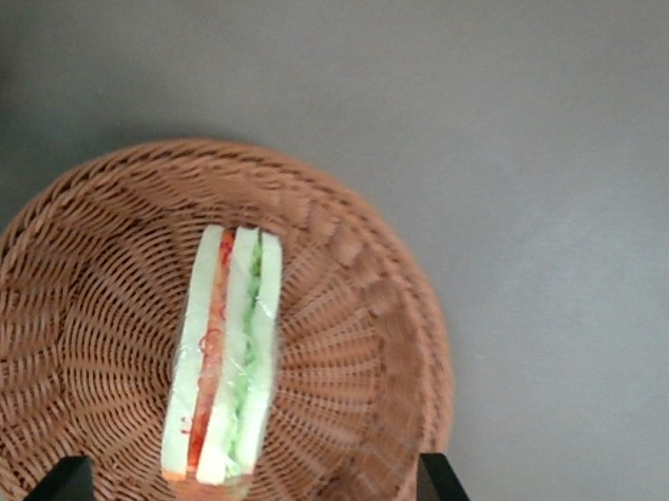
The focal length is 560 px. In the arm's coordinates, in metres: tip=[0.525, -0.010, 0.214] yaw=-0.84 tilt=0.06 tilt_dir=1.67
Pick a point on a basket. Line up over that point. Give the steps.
Basket: pixel (79, 318)
Spot straight below the gripper: (320, 323)
Offset right in the image ≈ -0.159 m
Offset up in the image ≈ 0.003 m
Image right, in the arm's axes = (cos(yaw), sin(yaw)) = (cos(-0.84), sin(-0.84)) = (0.667, -0.745)
Image up, in the arm's axes = (-sin(yaw), cos(yaw)) = (0.745, 0.667)
Move = offset right · image right + offset up · image up = -0.159 · (0.667, -0.745) + 0.003 · (0.745, 0.667) = (-0.104, 0.120) m
New position = tip + move = (0.525, -0.010) + (-0.104, 0.120) = (0.421, 0.110) m
Length of the move = √((-0.104)² + 0.120²) = 0.159 m
Lined up to begin with (within 0.02 m)? 0.159 ≥ 0.02, so no
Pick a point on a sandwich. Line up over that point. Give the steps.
Sandwich: pixel (222, 354)
Spot straight below the gripper: (320, 323)
Offset right in the image ≈ -0.046 m
Offset up in the image ≈ 0.000 m
Image right, in the arm's axes = (cos(yaw), sin(yaw)) = (cos(-0.84), sin(-0.84)) = (0.667, -0.745)
Image up, in the arm's axes = (-sin(yaw), cos(yaw)) = (0.745, 0.667)
Move = offset right · image right + offset up · image up = -0.046 · (0.667, -0.745) + 0.000 · (0.745, 0.667) = (-0.031, 0.034) m
New position = tip + move = (0.525, -0.010) + (-0.031, 0.034) = (0.494, 0.024) m
Length of the move = √((-0.031)² + 0.034²) = 0.046 m
Lined up to begin with (within 0.02 m)? 0.046 ≥ 0.02, so no
